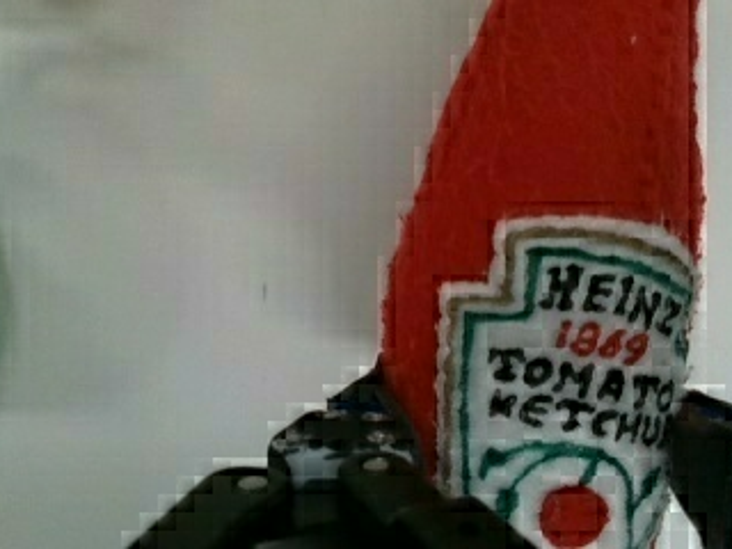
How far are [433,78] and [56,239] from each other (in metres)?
0.12

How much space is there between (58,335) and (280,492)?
5.42 inches

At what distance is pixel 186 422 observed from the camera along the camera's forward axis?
21.1cm

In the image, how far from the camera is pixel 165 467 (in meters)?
0.21

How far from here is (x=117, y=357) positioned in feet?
0.70

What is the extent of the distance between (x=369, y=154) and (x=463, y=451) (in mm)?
112

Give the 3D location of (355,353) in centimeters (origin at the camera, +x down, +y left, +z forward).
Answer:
(2.4, 0.3, 21.4)

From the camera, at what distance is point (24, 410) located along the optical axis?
0.693 feet

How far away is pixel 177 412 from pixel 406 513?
5.36 inches

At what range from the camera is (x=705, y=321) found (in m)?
0.21

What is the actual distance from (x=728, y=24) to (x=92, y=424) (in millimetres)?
226

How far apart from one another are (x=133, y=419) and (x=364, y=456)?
120 mm

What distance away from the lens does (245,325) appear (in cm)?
21.4

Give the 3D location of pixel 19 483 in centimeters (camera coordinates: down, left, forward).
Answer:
(6.1, 10.1, 20.8)

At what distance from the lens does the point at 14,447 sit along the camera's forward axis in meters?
0.21

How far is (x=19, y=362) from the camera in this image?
213 millimetres

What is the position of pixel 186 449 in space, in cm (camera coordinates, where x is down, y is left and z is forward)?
(5.2, 5.3, 21.0)

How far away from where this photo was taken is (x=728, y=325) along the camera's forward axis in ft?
0.68
